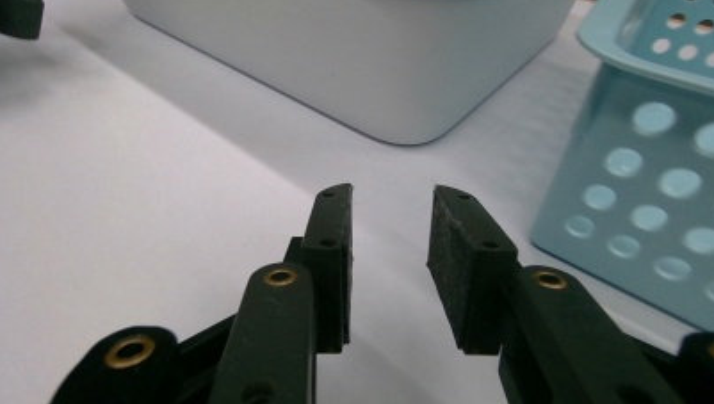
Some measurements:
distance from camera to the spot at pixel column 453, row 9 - 15.5 centimeters.
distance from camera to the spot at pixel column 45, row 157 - 19.2 centimeters.
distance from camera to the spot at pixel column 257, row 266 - 15.2 centimeters.
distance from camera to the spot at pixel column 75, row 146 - 19.8 centimeters.
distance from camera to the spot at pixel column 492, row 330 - 7.7 centimeters.
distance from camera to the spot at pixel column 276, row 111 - 22.3 centimeters.
